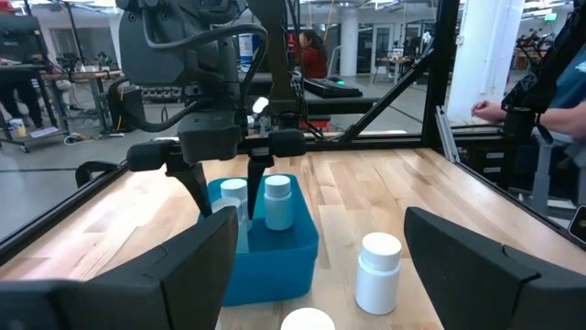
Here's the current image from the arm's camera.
(1) What distance is the surface at (x=389, y=17) from the camera at?
A) 612.5 centimetres
B) 390.1 centimetres
C) 248.4 centimetres
D) 158.2 centimetres
Solution: B
(2) Straight-line distance, the surface at (x=265, y=281) to the surface at (x=419, y=268)?
A) 108.6 centimetres
B) 49.4 centimetres
C) 22.5 centimetres
Solution: C
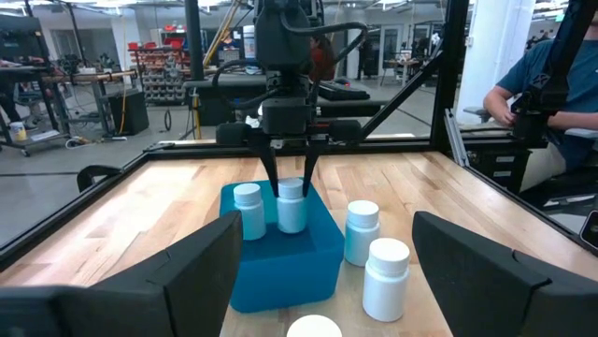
(3) What distance is the surface at (x=6, y=114) from the camera at?
A) 587.5 centimetres
B) 342.6 centimetres
Solution: B
(4) Straight-line distance, the surface at (x=573, y=236) to the surface at (x=376, y=54)?
A) 424.0 centimetres
B) 259.4 centimetres
Solution: A
